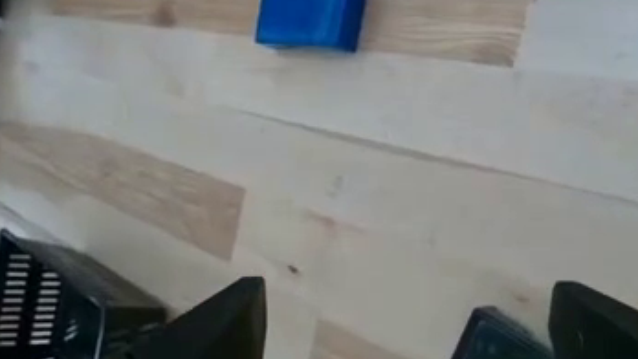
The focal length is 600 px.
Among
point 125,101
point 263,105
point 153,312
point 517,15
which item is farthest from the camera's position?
point 125,101

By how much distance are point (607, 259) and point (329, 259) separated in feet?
0.455

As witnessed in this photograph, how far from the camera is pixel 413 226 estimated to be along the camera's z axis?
279 millimetres

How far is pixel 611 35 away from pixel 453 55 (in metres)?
0.069

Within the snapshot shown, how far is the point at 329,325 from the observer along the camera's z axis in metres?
0.306

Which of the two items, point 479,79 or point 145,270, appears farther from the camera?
point 145,270

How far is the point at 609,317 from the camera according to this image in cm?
8.4

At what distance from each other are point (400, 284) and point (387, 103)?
0.293ft

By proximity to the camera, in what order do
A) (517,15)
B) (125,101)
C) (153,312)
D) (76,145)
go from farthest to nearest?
(76,145) → (125,101) → (153,312) → (517,15)

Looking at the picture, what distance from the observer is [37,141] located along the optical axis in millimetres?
540

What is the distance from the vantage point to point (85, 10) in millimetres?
503

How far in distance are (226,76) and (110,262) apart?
0.568 feet

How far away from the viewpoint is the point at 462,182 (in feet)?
0.866

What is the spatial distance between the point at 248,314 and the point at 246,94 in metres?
0.285

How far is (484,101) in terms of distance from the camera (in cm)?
26.1

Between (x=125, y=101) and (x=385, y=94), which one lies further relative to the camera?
(x=125, y=101)

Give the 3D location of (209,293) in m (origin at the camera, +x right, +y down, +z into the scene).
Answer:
(-0.067, 0.071, 0.371)

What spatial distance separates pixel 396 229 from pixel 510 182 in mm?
61

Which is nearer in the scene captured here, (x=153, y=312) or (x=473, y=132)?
(x=473, y=132)

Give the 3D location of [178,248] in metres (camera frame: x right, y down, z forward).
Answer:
(-0.091, 0.045, 0.394)

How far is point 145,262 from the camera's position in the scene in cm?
41.8

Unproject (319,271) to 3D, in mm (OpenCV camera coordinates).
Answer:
(1, 49, 314)

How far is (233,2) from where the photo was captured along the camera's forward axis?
380mm
